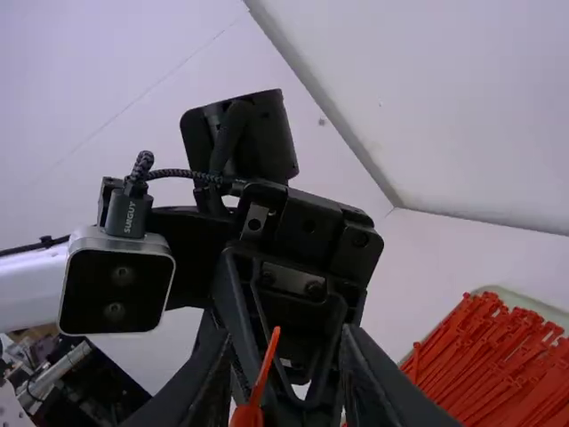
Find which of the spot at (x=523, y=200) and the spot at (x=102, y=233) lies farther from the camera.
(A) the spot at (x=102, y=233)
(B) the spot at (x=523, y=200)
=> (B) the spot at (x=523, y=200)
Estimate depth: the spot at (x=401, y=116).
(A) 690 mm
(B) 329 mm
(C) 157 mm
=> (A) 690 mm
Depth to the spot at (x=31, y=411), please.
(A) 3101 mm
(B) 1633 mm
(C) 860 mm
(D) 453 mm
=> (B) 1633 mm
Of the two, the spot at (x=221, y=310) and the spot at (x=40, y=62), which is closest to the camera?
(A) the spot at (x=221, y=310)
(B) the spot at (x=40, y=62)
=> (A) the spot at (x=221, y=310)
Between the spot at (x=523, y=200) and the spot at (x=102, y=233), how far is it?
(A) 893 mm
(B) 439 mm
(C) 626 mm
=> (C) 626 mm
The spot at (x=31, y=411) from the spot at (x=505, y=14), distance?
(A) 7314 mm
(B) 2227 mm
(C) 4920 mm
(D) 3310 mm
=> (B) 2227 mm
how far away is the spot at (x=505, y=14) from the camera in this shot
(A) 1291 mm
(B) 715 mm
(C) 396 mm
=> (C) 396 mm
